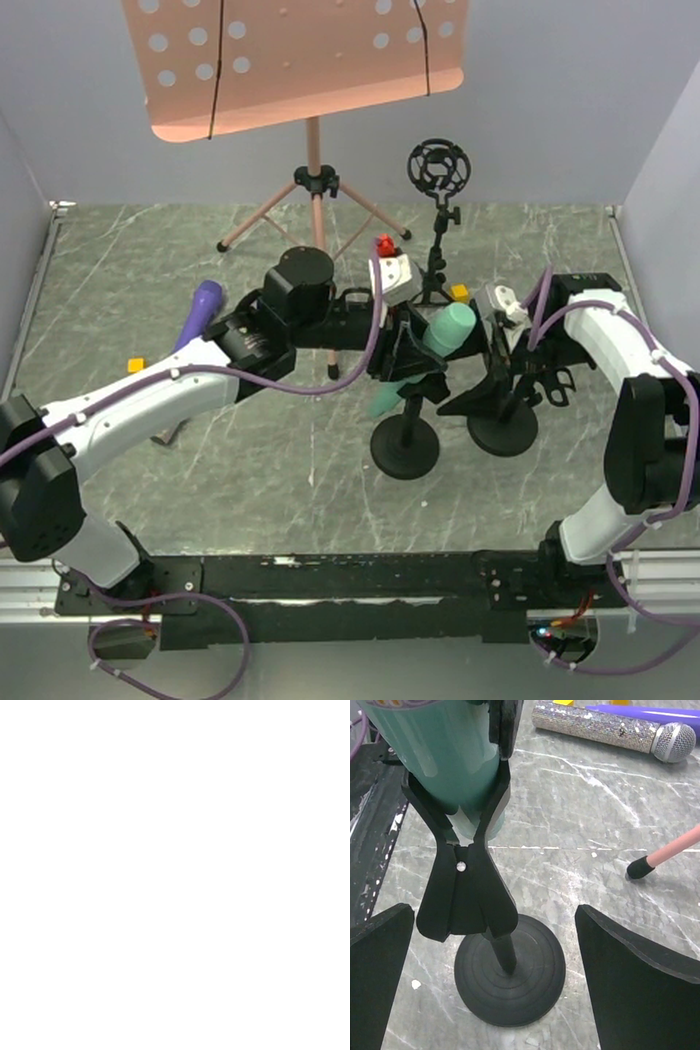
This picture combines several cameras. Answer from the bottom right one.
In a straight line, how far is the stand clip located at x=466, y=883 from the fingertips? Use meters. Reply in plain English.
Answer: About 0.030 m from the stand clip located at x=466, y=883.
